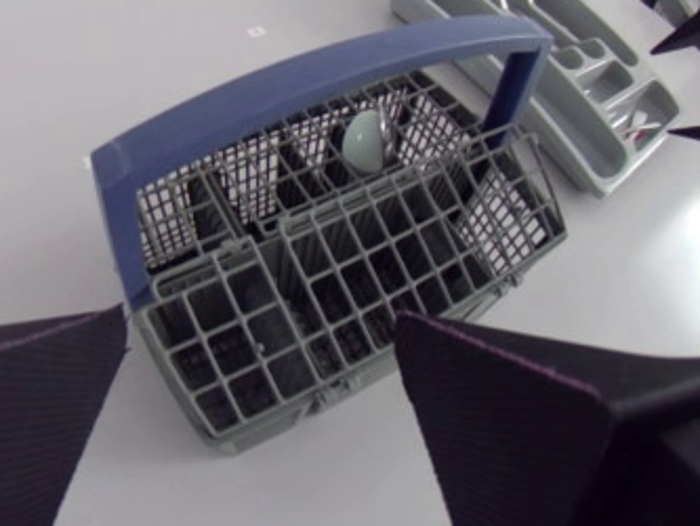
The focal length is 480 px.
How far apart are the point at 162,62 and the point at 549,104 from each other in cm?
42.3

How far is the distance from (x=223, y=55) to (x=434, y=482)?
43.4 cm

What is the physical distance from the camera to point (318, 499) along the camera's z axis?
0.909 ft

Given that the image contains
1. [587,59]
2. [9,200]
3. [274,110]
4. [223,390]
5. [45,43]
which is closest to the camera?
[274,110]

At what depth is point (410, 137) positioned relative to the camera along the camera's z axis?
0.275m

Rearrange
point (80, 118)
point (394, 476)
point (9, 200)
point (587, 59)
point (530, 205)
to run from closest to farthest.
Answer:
point (530, 205)
point (394, 476)
point (9, 200)
point (80, 118)
point (587, 59)

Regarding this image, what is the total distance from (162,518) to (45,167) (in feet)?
0.999

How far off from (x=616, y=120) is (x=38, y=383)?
595mm

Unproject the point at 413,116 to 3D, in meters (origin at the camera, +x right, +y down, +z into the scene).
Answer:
(0.040, -0.087, 0.277)

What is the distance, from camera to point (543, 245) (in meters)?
0.245

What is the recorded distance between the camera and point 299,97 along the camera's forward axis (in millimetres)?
136

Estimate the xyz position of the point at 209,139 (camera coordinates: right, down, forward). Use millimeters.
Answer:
(-40, -35, 127)

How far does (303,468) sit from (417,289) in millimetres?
145

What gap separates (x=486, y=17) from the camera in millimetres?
177

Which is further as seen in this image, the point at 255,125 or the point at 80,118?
the point at 80,118

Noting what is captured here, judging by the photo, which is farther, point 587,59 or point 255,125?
point 587,59

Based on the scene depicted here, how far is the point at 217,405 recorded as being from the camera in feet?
0.616

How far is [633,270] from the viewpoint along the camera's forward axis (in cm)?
40.4

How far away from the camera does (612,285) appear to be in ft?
1.284

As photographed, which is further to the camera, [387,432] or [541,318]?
[541,318]

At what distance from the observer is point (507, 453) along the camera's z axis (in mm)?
66

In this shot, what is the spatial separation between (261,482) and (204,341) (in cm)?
14.1

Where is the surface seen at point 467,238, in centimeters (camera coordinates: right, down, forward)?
(6.1, -1.1, 24.1)
